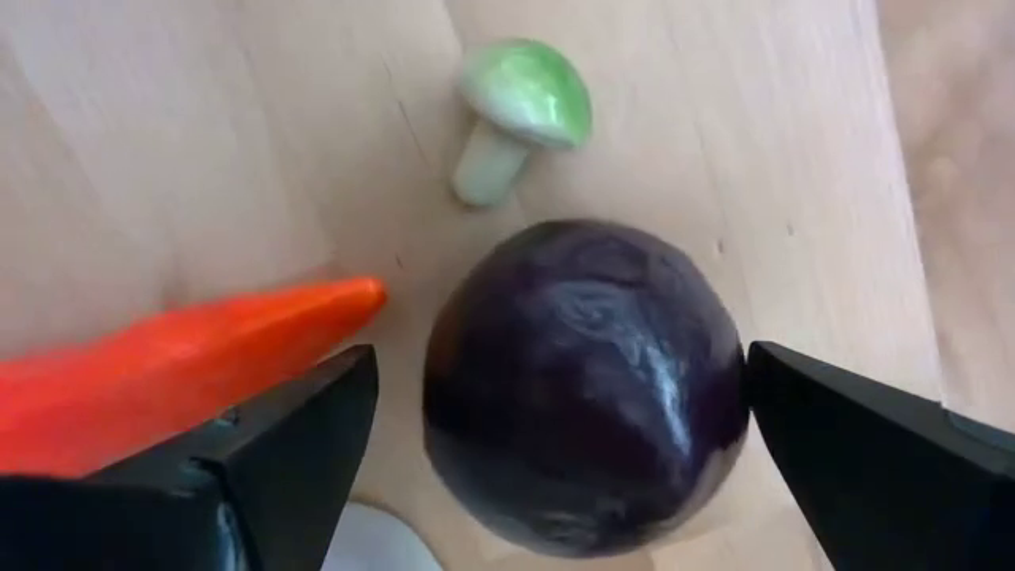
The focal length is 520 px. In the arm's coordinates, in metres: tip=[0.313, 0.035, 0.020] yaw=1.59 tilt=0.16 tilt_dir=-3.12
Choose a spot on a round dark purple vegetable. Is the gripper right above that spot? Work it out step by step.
Round dark purple vegetable: pixel (587, 410)
Going straight down, the gripper lands at: (557, 374)
Gap right in the image ≈ 0.002 m
Gap up in the image ≈ 0.005 m, ignoring height (the point only appears below the landing spot because of the viewpoint)
Image right, in the arm's axes = (cos(yaw), sin(yaw)) = (cos(1.59), sin(1.59)) = (-0.019, 1.000)
Image up, in the arm's axes = (-sin(yaw), cos(yaw)) = (-1.000, -0.019)
Move = gap right × image right + gap up × image up = 0.002 × (-0.019, 1.000) + 0.005 × (-1.000, -0.019) = (-0.005, 0.002) m
Target = tip + move = (0.313, 0.035) + (-0.005, 0.002) = (0.308, 0.037) m
Length of the move = √((-0.005)² + 0.002²) = 0.005 m
Lined up (within 0.02 m)? 0.005 < 0.02, so yes
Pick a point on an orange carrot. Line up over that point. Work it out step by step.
Orange carrot: pixel (103, 397)
Going straight down, the gripper lands at: (557, 374)
Gap right in the image ≈ -0.090 m
Gap up in the image ≈ -0.001 m
Image right, in the arm's axes = (cos(yaw), sin(yaw)) = (cos(1.59), sin(1.59)) = (-0.019, 1.000)
Image up, in the arm's axes = (-sin(yaw), cos(yaw)) = (-1.000, -0.019)
Move = gap right × image right + gap up × image up = -0.090 × (-0.019, 1.000) + (-0.001) × (-1.000, -0.019) = (0.003, -0.090) m
Target = tip + move = (0.313, 0.035) + (0.003, -0.090) = (0.316, -0.055) m
Length of the move = √(0.003² + (-0.090)²) = 0.090 m
Lined up before moving (within 0.02 m)? 0.090 ≥ 0.02, so no
